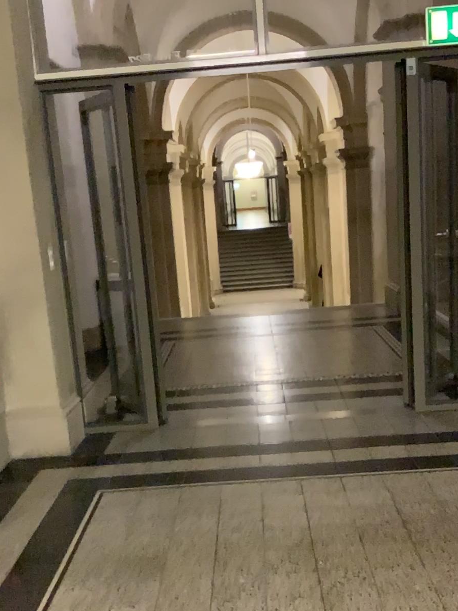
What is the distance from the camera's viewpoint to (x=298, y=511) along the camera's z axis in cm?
365

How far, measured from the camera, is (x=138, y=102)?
16.6ft

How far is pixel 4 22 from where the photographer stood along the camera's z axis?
4.51m

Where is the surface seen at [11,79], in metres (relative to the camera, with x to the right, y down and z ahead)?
(-1.18, -1.22, 4.53)

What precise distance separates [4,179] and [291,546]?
8.53 feet

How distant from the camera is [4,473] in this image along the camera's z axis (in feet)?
14.9

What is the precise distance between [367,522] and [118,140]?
108 inches

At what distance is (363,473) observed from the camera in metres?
4.08

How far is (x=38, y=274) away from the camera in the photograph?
4.69 m

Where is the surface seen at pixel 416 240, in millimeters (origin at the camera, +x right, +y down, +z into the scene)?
(1129, -390, 4953)

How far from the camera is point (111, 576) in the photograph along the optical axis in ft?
10.2

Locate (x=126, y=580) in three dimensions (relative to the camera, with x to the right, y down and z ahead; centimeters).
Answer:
(-39, 106, 308)

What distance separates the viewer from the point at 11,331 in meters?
4.72

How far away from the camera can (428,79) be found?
4.83 meters

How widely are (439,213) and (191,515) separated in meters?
2.46
